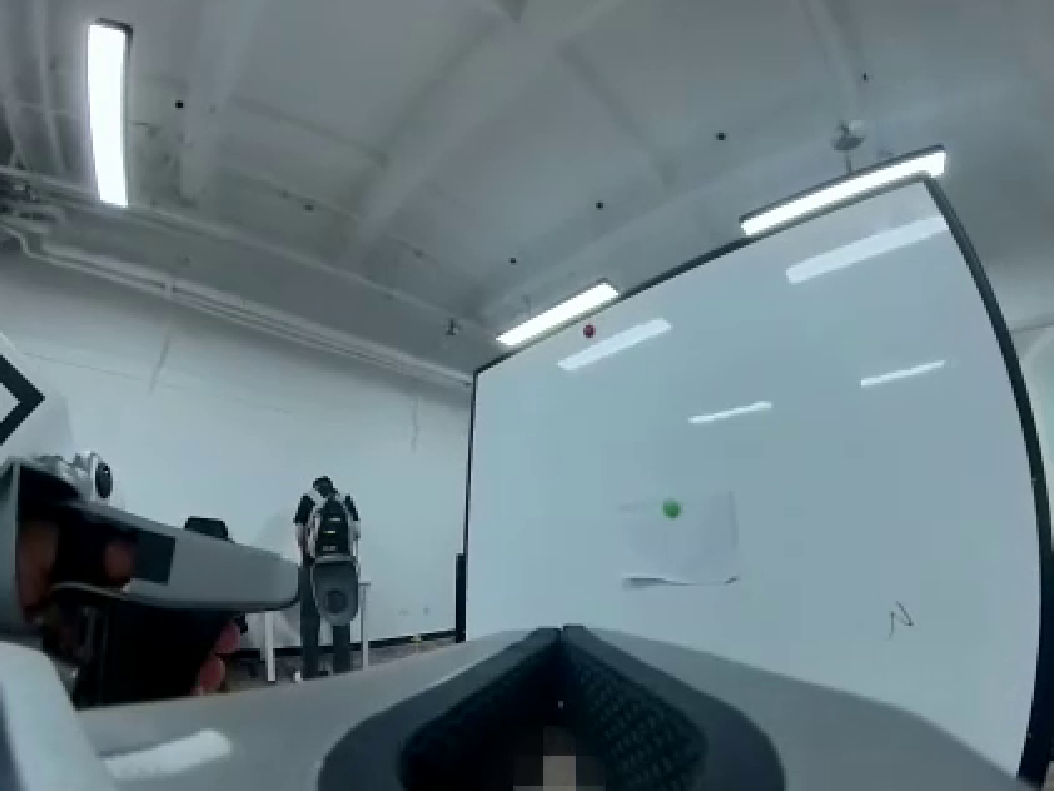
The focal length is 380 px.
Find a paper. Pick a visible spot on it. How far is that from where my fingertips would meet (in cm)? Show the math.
Where the fingertips would meet: pixel (539, 611), depth ≈ 10.7 cm
Paper: pixel (674, 541), depth ≈ 60.1 cm
Ahead = object depth - fingertip depth = 60.1 - 10.7 = 49.4 cm
Right of the fingertips ≈ 19.2 cm
Down from the fingertips ≈ 12.6 cm
Total distance = √(ahead² + right² + down²) = √(49.4² + 19.2² + 12.6²) = 54.5 cm
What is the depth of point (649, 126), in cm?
213.7
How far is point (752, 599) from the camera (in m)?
0.493
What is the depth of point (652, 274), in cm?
353.1
